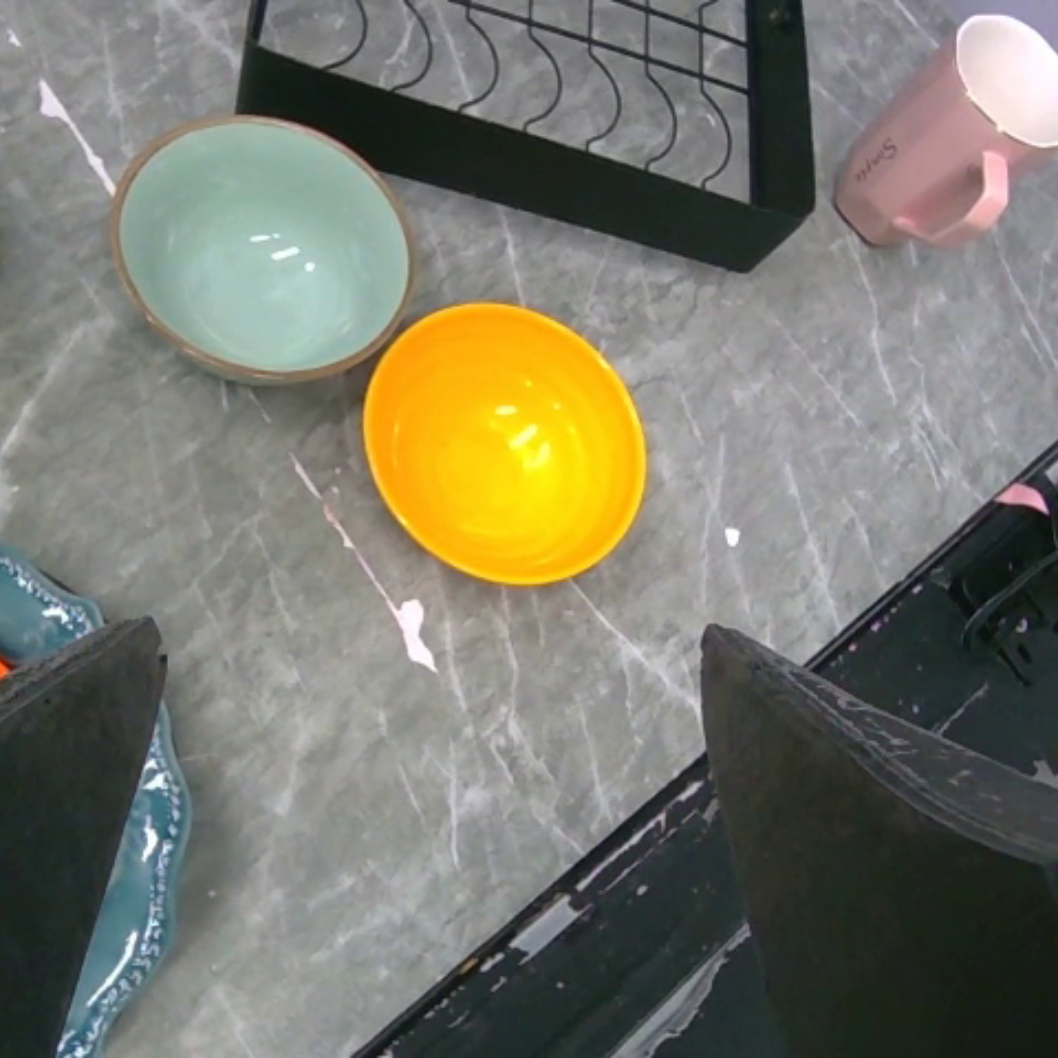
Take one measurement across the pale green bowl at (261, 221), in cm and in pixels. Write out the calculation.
Physical size ≈ 11.8 cm
Endpoints: (115, 250), (411, 250)
Size in pixels = 411 - 115 = 296 px
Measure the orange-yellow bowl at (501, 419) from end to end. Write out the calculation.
Physical size ≈ 12.4 cm
Endpoints: (504, 305), (504, 583)
Size in pixels = 583 - 305 = 278 px
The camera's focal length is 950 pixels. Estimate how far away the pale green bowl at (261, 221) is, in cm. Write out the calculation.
Distance from the camera = focal length · physical size / size in pixels = 950 · 11.8 / 296 = 37.9 cm
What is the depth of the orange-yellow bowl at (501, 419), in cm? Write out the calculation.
Distance from the camera = focal length · physical size / size in pixels = 950 · 12.4 / 278 = 42.4 cm
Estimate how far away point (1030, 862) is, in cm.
6.3
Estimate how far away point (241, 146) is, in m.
0.395
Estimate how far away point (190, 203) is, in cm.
39.2
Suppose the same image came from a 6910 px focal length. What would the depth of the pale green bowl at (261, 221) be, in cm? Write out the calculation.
Distance from the camera = focal length · physical size / size in pixels = 6910 · 11.8 / 296 = 275.5 cm
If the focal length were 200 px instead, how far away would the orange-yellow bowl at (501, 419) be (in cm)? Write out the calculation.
Distance from the camera = focal length · physical size / size in pixels = 200 · 12.4 / 278 = 8.9 cm
